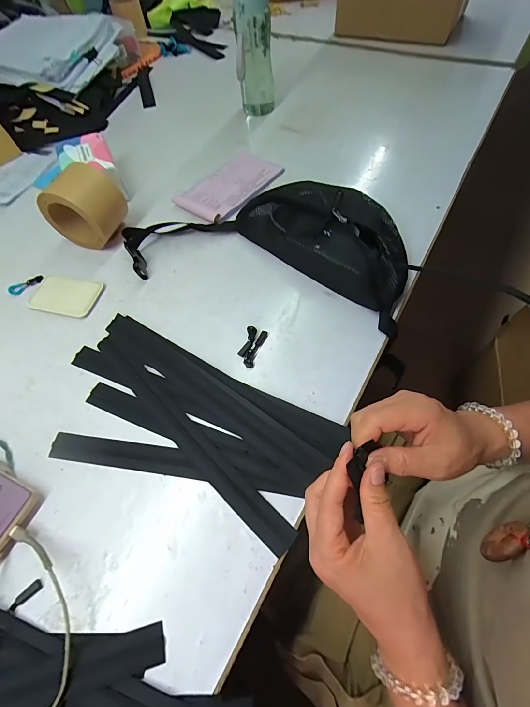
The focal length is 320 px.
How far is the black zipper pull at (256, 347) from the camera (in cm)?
44.0
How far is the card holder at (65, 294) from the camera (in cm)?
50.5
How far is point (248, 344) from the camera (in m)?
0.441
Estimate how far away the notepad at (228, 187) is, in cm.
60.7
